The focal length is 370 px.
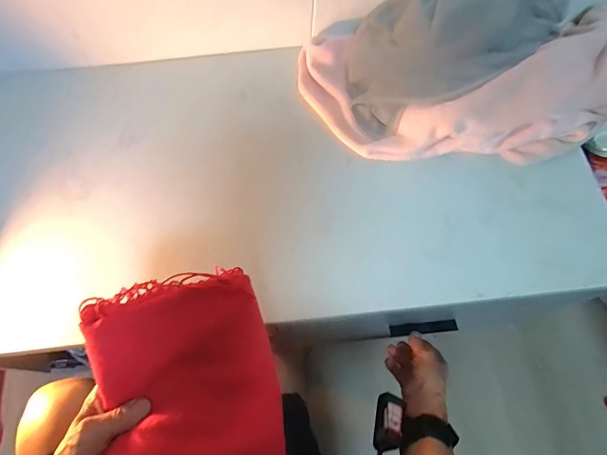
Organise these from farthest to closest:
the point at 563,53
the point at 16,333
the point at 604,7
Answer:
1. the point at 604,7
2. the point at 563,53
3. the point at 16,333

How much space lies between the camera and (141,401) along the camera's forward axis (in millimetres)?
334

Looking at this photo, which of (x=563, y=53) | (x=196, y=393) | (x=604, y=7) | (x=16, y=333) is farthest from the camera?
(x=604, y=7)

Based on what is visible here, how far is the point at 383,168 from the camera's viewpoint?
60.5 cm

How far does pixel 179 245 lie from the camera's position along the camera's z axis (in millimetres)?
554

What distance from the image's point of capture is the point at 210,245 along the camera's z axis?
0.553 meters

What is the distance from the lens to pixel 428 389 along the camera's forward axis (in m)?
0.517

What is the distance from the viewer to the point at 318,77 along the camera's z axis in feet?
2.182

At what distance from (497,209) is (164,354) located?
1.642ft

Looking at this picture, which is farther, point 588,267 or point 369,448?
point 369,448

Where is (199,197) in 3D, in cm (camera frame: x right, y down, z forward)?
(-17.0, -4.6, 59.4)

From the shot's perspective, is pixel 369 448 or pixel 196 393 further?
pixel 369 448

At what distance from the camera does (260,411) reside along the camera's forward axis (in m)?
0.333

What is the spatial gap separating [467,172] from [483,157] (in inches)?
1.77

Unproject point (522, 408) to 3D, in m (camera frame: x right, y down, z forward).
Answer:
(0.525, 0.440, 0.898)

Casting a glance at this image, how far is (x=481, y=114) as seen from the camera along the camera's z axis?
57.5 centimetres

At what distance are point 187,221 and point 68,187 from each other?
7.73 inches

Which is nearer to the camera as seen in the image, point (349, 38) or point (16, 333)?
point (16, 333)

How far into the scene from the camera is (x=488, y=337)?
3.117 feet

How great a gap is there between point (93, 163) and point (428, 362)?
613 millimetres

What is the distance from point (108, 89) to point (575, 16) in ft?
2.731

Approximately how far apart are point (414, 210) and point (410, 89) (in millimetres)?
187

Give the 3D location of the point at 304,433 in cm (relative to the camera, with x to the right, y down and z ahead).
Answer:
(0.0, 27.5, 47.1)
